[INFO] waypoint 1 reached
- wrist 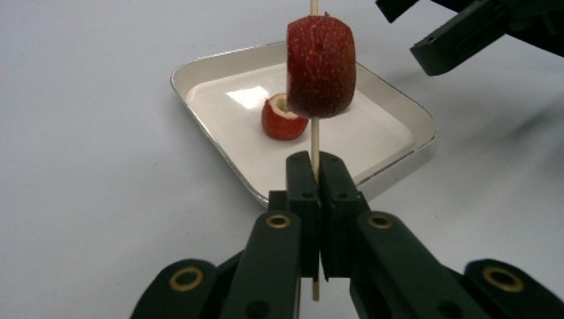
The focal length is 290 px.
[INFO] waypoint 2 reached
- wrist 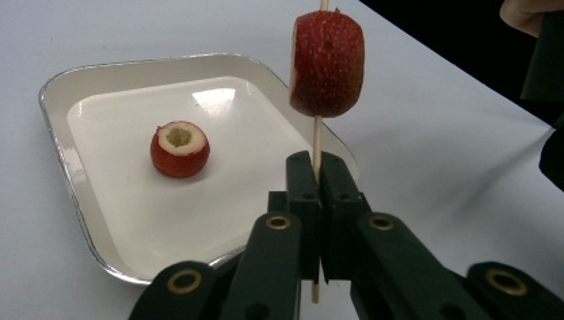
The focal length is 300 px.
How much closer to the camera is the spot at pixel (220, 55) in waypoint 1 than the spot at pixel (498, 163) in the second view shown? 4.5 centimetres
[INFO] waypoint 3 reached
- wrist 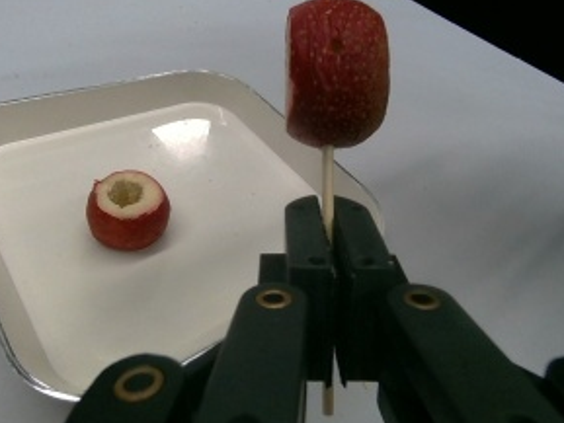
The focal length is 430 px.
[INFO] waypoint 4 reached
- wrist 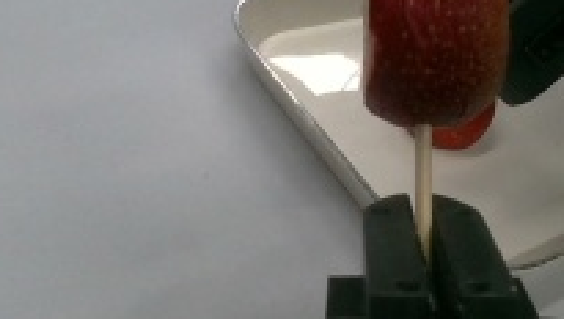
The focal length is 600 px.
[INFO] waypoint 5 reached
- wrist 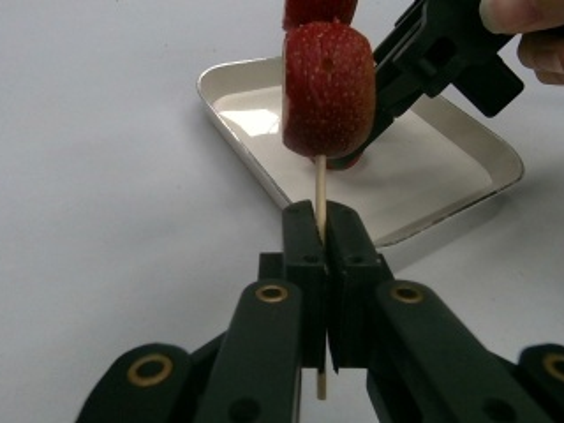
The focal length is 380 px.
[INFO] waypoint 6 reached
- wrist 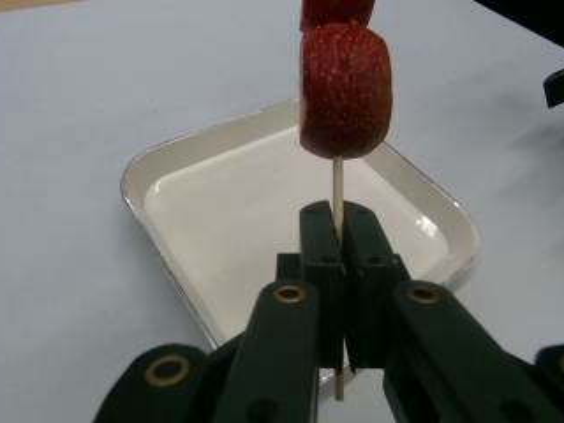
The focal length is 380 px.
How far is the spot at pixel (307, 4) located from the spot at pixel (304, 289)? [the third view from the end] approx. 13.2 centimetres
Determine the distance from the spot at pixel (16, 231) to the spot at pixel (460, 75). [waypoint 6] approx. 35.5 centimetres
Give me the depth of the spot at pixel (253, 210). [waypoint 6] approx. 21.4 centimetres
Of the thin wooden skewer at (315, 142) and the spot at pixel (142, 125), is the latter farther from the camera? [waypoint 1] yes
